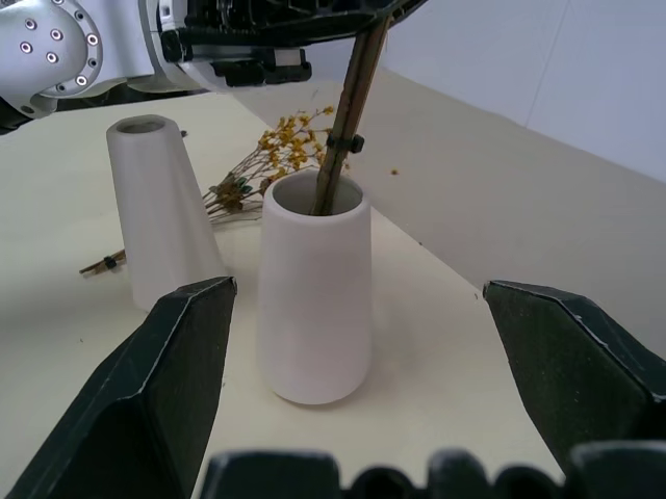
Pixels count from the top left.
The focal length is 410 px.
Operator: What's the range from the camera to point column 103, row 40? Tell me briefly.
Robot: Roughly 21.2 cm.
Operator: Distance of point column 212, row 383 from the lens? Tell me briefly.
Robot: Around 8.4 cm.
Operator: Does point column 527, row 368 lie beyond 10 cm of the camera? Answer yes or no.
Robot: No
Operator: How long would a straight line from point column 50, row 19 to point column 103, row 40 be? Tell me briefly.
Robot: The distance is about 2.3 cm.
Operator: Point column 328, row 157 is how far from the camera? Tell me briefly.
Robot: About 21.1 cm from the camera.
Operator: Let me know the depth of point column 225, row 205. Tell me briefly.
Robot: Depth: 43.2 cm.
